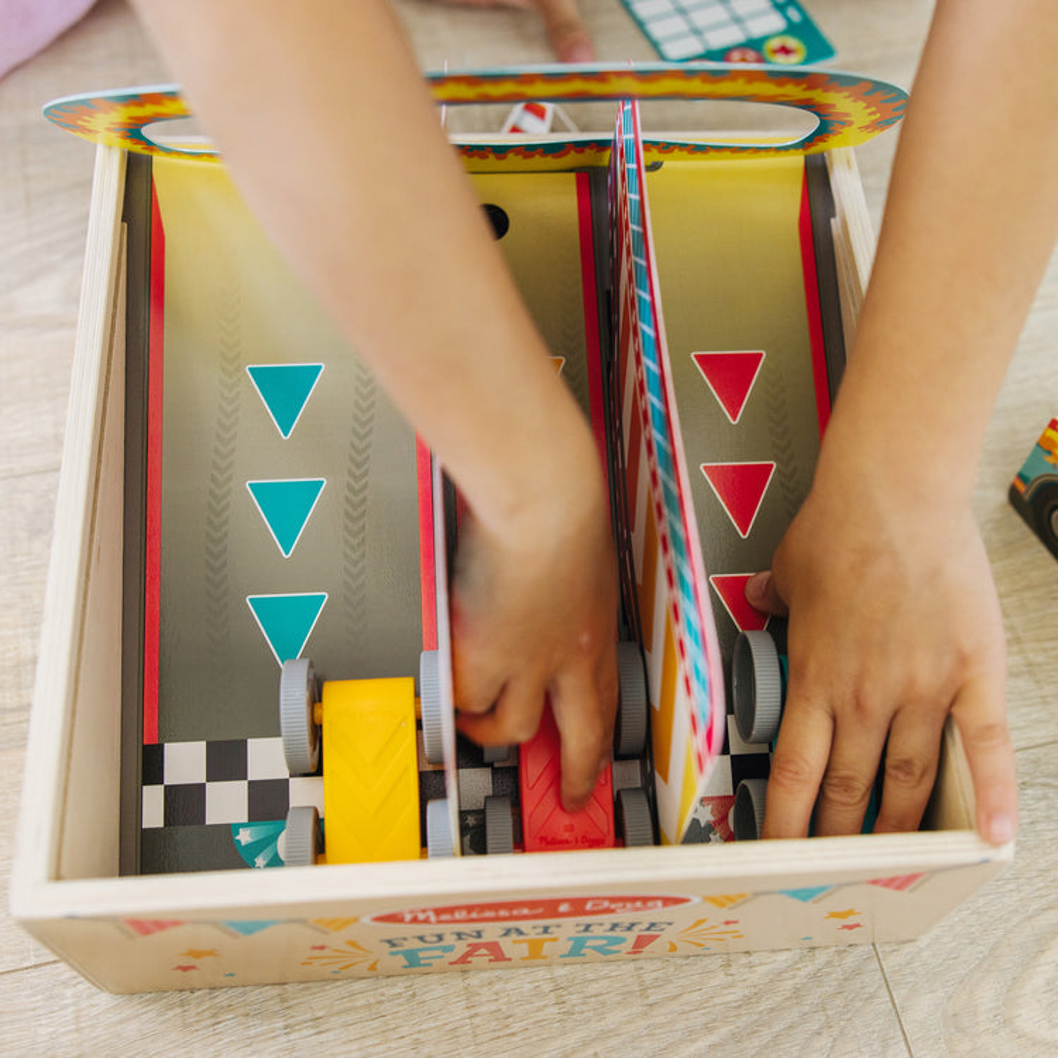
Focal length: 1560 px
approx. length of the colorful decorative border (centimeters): 30
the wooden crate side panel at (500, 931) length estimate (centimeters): 30
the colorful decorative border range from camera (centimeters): 53
